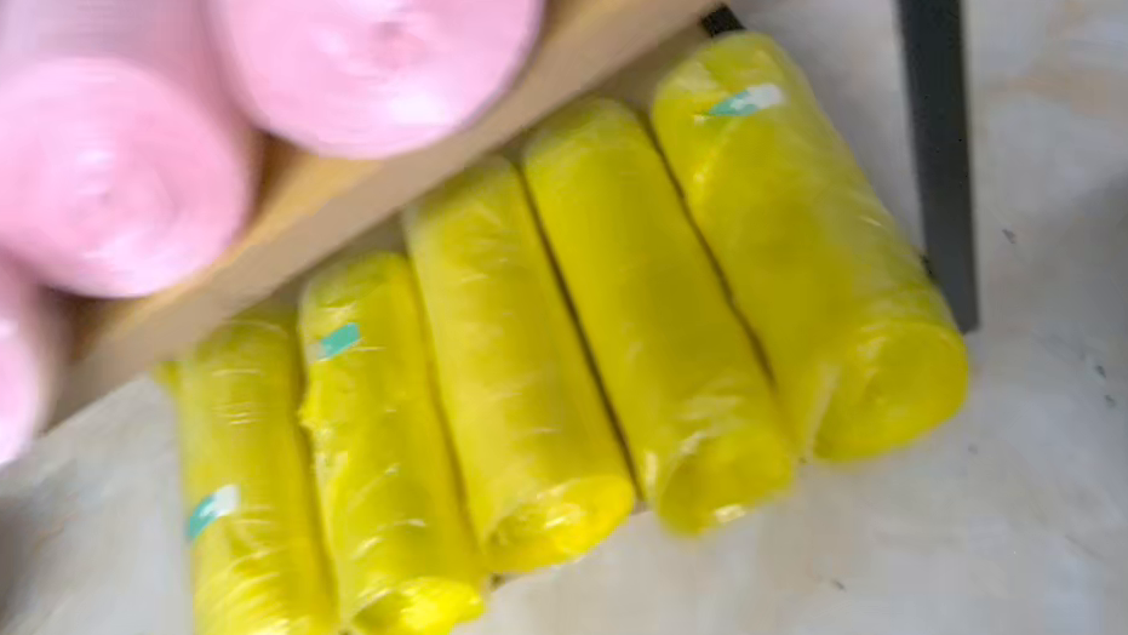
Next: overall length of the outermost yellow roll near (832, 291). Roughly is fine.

13 cm

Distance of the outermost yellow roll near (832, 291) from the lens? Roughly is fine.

21 cm

